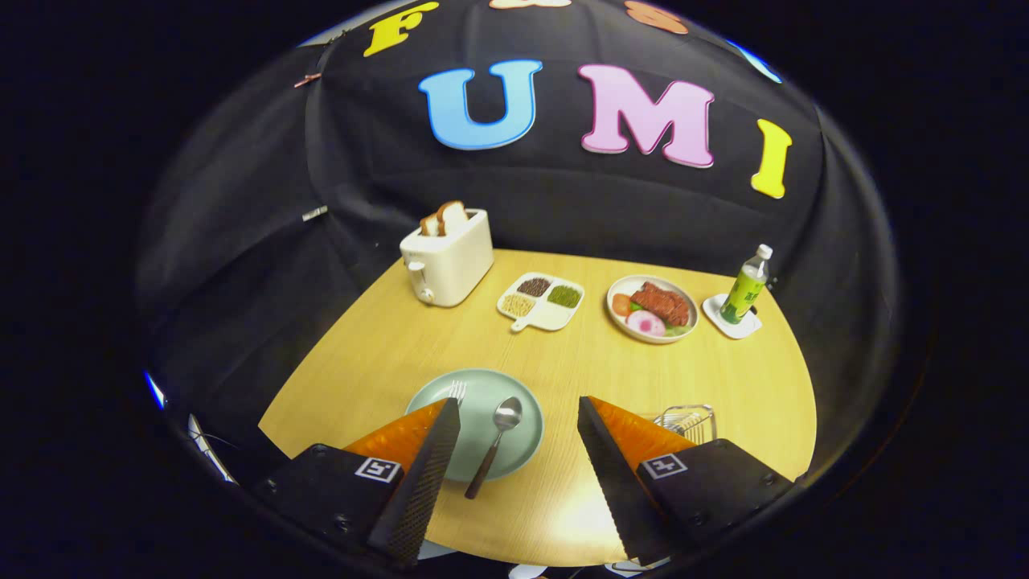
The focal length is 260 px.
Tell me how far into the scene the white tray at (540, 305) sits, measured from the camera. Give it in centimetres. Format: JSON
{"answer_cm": 54.9}
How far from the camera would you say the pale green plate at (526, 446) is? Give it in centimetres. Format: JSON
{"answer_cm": 30.6}
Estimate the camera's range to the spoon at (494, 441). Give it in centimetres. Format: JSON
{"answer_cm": 31.7}
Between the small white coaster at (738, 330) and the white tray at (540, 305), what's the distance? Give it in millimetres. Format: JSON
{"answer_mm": 454}
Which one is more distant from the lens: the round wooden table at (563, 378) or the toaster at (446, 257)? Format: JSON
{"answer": "toaster"}
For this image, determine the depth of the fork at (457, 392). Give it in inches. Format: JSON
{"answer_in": 15.3}
